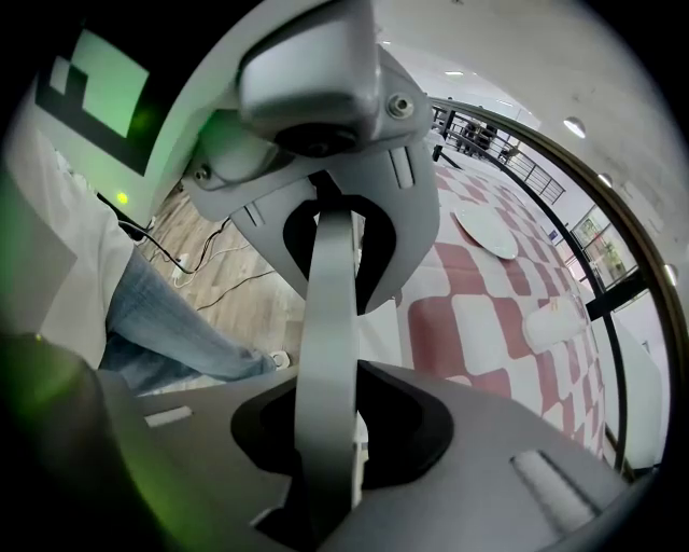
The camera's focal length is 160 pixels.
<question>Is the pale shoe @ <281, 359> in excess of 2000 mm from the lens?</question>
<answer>Nope.</answer>
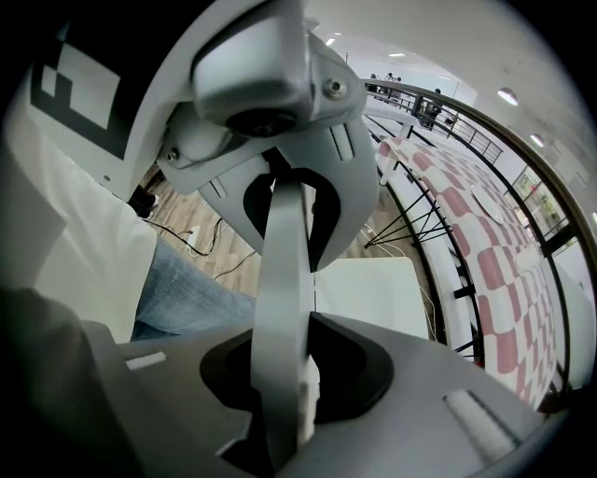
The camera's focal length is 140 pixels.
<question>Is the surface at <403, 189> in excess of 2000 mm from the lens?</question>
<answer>Nope.</answer>
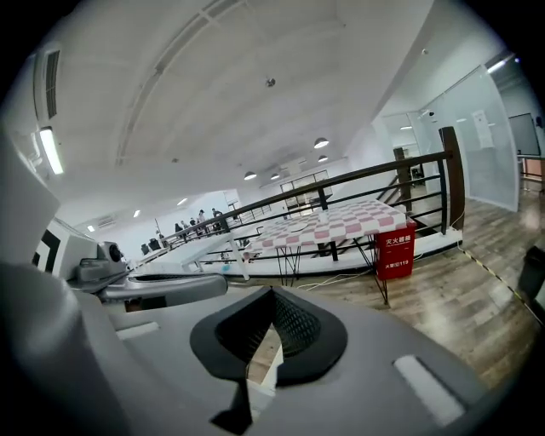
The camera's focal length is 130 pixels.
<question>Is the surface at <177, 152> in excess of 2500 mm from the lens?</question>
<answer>Yep.</answer>
